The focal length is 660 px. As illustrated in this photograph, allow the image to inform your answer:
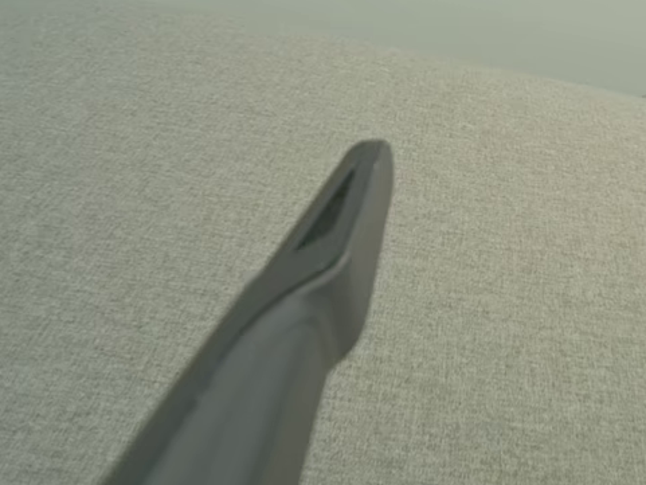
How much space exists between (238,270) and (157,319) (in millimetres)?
34

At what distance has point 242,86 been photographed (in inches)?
15.64

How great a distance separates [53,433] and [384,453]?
0.10 m

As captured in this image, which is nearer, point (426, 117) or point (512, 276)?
point (512, 276)

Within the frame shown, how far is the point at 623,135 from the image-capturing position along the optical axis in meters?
0.39

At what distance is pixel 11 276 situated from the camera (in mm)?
283

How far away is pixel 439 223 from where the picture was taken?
0.31 metres

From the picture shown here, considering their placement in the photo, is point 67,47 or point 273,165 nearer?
point 273,165

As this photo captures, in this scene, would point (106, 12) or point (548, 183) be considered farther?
point (106, 12)

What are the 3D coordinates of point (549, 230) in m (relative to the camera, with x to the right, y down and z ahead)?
(0.109, -0.004, 0.307)

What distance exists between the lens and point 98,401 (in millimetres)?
245

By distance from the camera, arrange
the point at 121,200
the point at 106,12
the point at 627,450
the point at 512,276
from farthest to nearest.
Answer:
the point at 106,12, the point at 121,200, the point at 512,276, the point at 627,450

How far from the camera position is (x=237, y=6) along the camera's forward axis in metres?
0.76

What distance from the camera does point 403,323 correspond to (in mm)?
265

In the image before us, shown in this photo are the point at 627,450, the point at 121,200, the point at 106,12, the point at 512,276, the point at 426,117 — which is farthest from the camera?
the point at 106,12

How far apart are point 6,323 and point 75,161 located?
9.4 centimetres

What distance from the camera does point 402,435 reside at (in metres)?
0.23

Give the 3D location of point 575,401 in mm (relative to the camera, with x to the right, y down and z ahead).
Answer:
(93, 60, 240)

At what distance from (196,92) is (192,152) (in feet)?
0.20

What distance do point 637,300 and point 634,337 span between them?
0.02m

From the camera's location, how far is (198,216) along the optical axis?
0.31 m

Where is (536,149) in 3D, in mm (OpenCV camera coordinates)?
(122, -52, 361)

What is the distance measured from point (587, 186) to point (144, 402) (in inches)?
9.10
